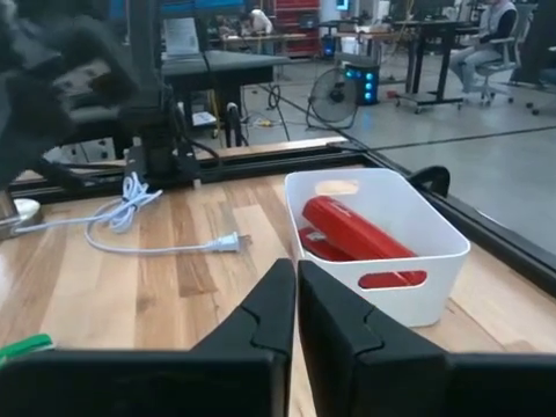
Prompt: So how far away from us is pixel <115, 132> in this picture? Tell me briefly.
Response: Looks like 887 mm.

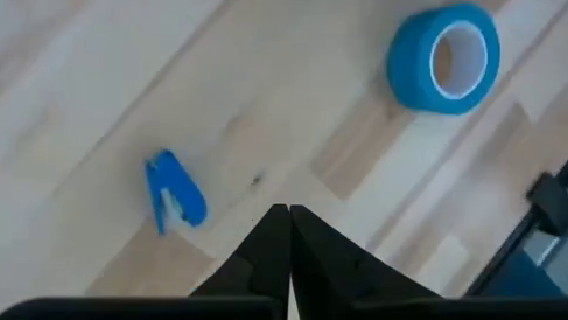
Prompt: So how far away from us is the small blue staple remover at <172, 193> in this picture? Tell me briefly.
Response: Looks like 181 mm.

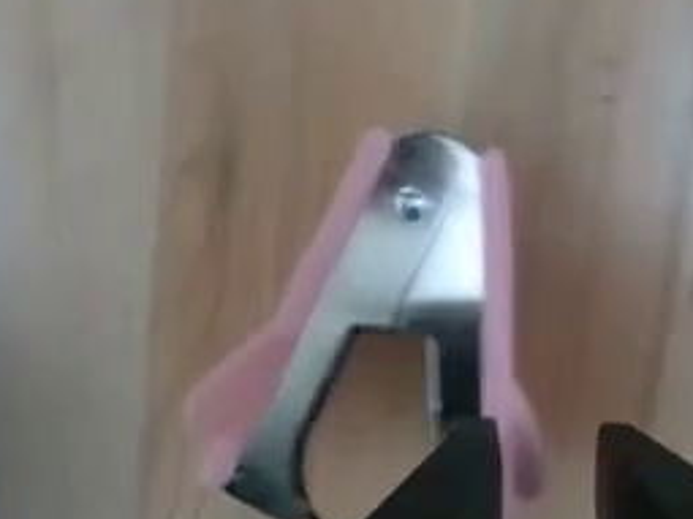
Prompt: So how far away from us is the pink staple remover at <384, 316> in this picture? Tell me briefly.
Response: Looks like 119 mm.

